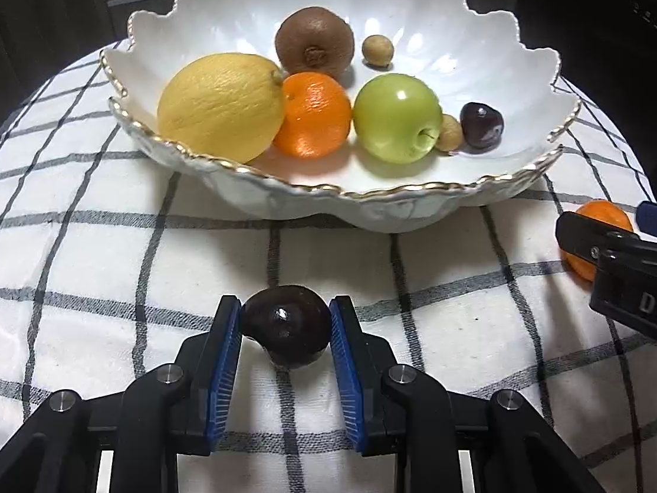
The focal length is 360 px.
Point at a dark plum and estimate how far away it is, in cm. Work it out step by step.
Pixel: (288, 325)
Opposite edges: (257, 293), (321, 352)
Size in the image = √((321 - 257)² + (352 - 293)²) = 87 px
Real size ≈ 2.8 cm
Distance = focal length · real size / size in the image = 360 · 2.8 / 87 = 11.6 cm
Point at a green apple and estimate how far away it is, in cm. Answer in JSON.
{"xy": [397, 117], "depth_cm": 16.5}
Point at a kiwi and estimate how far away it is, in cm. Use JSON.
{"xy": [314, 40], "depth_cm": 21.4}
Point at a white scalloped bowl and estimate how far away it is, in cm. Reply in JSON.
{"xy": [412, 209], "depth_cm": 11.4}
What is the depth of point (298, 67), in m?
0.227
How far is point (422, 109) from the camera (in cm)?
16.7
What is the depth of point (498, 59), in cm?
21.7
